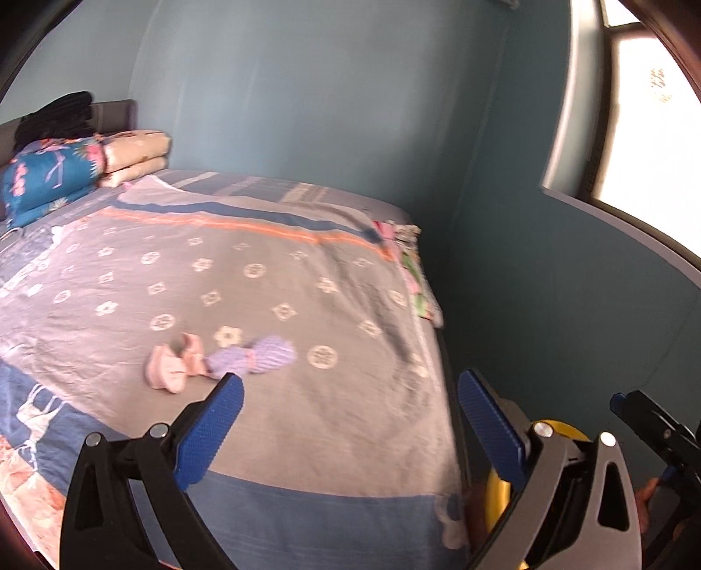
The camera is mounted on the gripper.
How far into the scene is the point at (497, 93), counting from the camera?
1.043m.
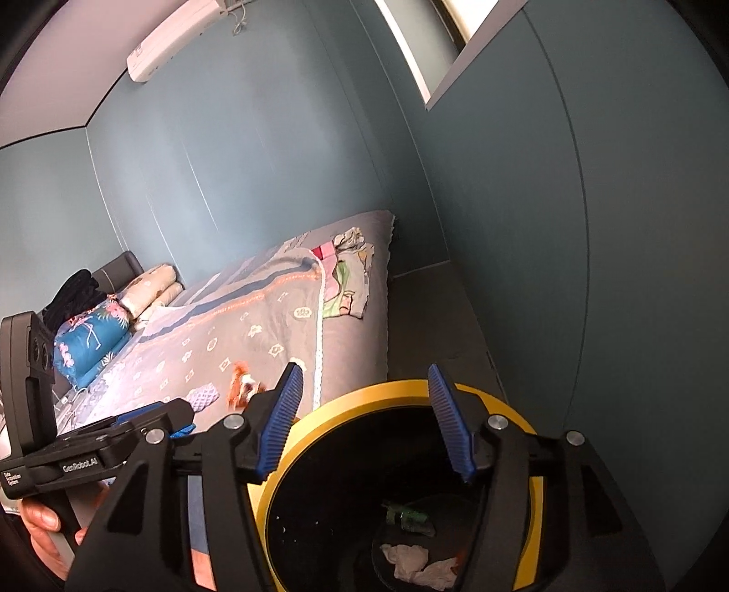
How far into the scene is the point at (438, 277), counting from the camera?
1.592m.
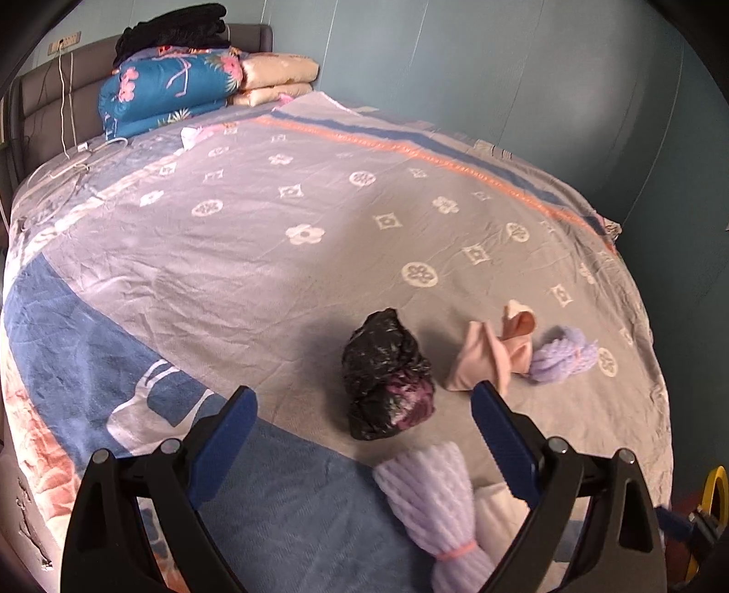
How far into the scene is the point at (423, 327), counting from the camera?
0.266m.
